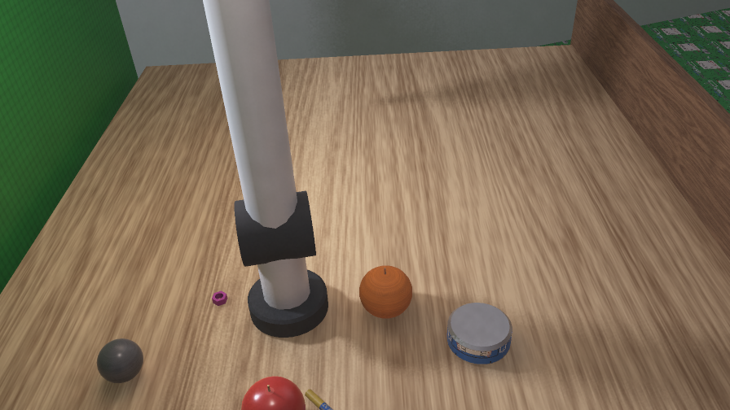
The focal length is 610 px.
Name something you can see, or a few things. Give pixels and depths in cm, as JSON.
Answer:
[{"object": "can", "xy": [479, 333], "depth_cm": 80.1}, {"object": "nut", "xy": [217, 296], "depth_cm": 92.0}, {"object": "ball", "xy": [120, 360], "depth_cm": 77.4}]

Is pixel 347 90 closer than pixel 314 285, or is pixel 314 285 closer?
pixel 314 285

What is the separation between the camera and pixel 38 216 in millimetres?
1136

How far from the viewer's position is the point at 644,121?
3.953 ft

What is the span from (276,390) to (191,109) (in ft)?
2.920

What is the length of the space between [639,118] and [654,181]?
0.178m

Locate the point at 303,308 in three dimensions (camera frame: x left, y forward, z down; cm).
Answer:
(8.5, 85.0, 14.4)

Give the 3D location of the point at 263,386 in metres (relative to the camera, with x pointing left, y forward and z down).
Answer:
(0.117, 0.710, 0.210)

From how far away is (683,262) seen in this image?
93.9 centimetres

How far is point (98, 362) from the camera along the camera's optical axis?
2.562 feet

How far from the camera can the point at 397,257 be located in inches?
38.50

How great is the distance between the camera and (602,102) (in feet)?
4.446

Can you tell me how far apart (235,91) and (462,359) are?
44.6 cm

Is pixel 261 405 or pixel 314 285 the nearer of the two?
pixel 261 405

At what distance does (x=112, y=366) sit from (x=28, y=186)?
501 mm

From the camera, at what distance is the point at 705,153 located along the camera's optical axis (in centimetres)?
99.0

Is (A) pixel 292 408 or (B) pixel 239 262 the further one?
(B) pixel 239 262

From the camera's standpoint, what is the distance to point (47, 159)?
1.177 metres
